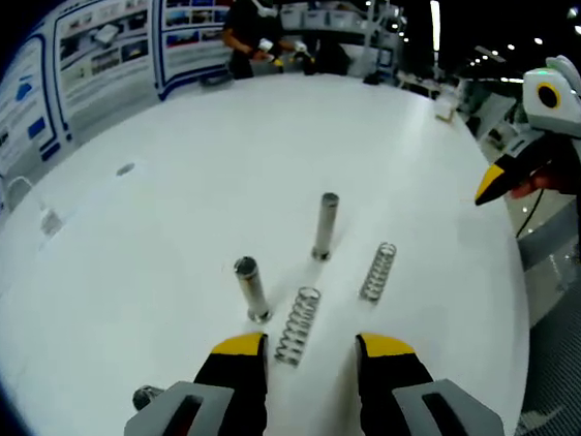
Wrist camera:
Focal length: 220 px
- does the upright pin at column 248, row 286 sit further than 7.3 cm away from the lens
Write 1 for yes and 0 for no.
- 1
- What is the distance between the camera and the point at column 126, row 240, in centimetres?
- approximately 18.4 cm
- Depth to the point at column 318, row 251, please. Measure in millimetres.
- approximately 167 mm
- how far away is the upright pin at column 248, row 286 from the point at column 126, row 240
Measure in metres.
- approximately 0.174 m
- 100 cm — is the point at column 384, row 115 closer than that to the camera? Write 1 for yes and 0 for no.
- 1
